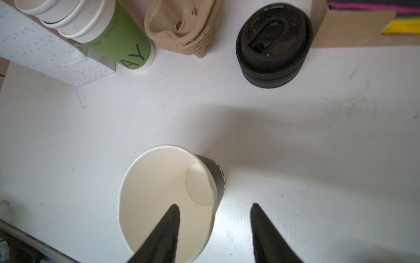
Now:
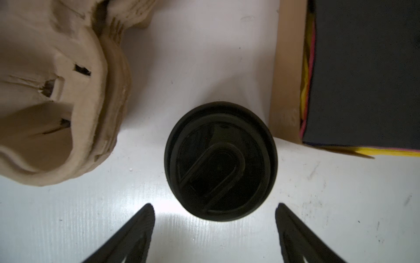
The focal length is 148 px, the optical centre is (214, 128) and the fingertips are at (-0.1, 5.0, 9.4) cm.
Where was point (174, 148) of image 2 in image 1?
[244, 26]
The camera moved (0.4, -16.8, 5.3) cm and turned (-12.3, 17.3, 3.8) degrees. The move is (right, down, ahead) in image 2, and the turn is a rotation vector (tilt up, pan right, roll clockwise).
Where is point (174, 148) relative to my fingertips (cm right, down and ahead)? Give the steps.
Match in image 1: (244, 26)
Lens distortion: small, but non-square pixels can throw off triangulation
Depth ≈ 10.8 cm
Right of the camera = (x - centre x) × depth / focal length = (174 - 214) × 10.8 / 148 = -2.9 cm
Down from the camera = (y - centre y) × depth / focal length = (148 - 128) × 10.8 / 148 = 1.5 cm
Offset = (right, down, depth) - fingertips = (-2.9, 1.5, 10.8) - (-0.1, 5.0, 9.4) = (-2.8, -3.5, 1.4) cm
Would the fingertips close on that exact spot? no
